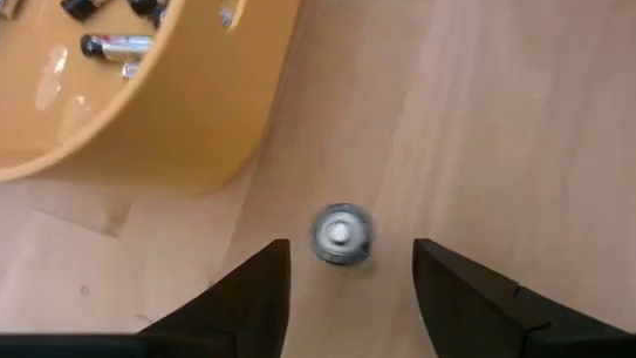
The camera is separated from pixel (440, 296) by 9 centimeters.
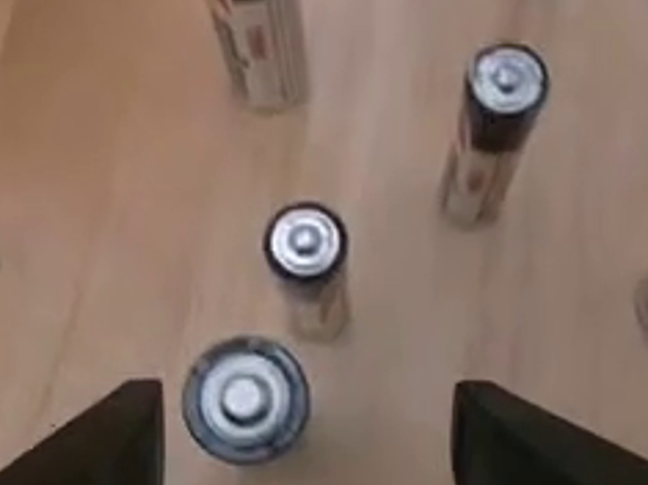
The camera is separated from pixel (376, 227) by 15 centimeters.
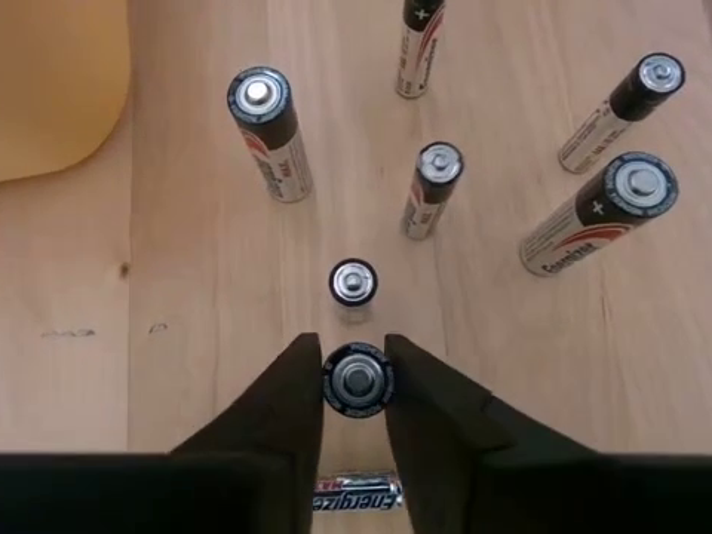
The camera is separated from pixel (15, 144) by 12 centimeters.
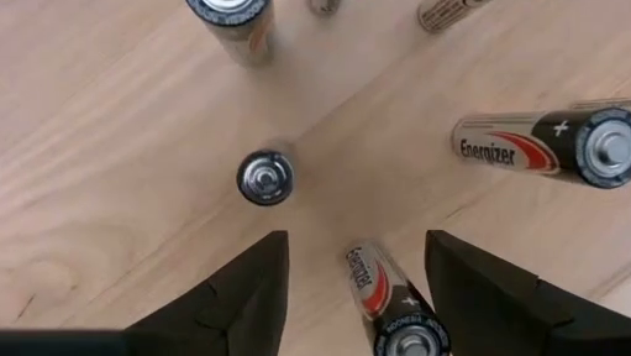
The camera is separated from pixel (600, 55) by 11 centimeters.
